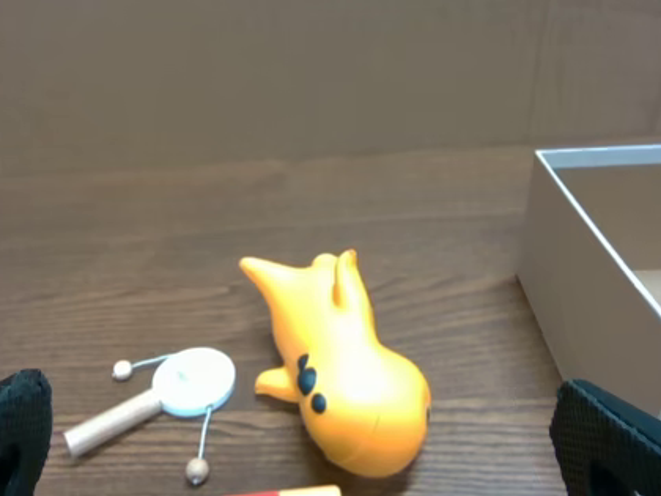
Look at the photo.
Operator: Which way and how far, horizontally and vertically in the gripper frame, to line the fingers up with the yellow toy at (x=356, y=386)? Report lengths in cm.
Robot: The gripper should go 2.3 centimetres to the right and 10.3 centimetres down.
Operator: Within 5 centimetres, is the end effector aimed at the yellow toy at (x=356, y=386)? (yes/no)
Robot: No.
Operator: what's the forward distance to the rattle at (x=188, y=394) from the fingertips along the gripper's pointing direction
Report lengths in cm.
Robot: About 15.5 centimetres.
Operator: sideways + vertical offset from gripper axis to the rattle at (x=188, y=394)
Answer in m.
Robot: To center the rattle at (x=188, y=394) on the tool axis, the gripper moves 0.070 metres to the left and 0.156 metres down.
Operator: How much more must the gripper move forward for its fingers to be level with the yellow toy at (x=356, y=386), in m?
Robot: Around 0.107 metres to go.
